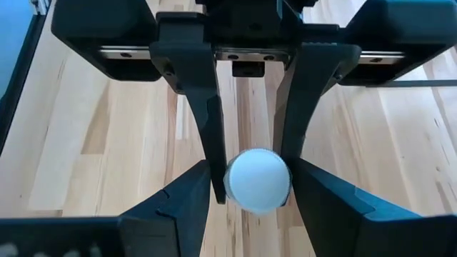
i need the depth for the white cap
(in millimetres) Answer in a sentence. The distance between the camera and the white cap comes out to 90 mm.
